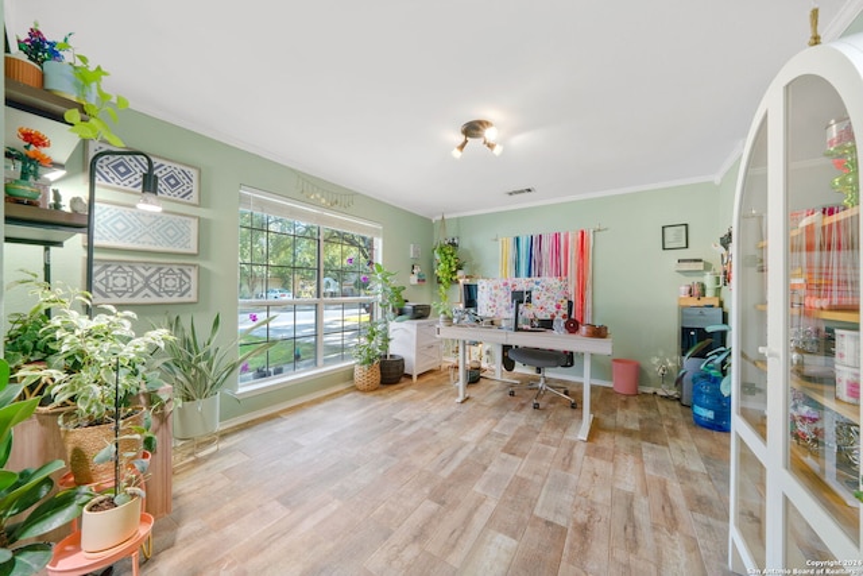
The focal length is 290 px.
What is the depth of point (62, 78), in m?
1.144
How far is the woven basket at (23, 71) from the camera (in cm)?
109.3
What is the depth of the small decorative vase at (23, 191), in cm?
115.3
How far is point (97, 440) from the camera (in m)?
1.138
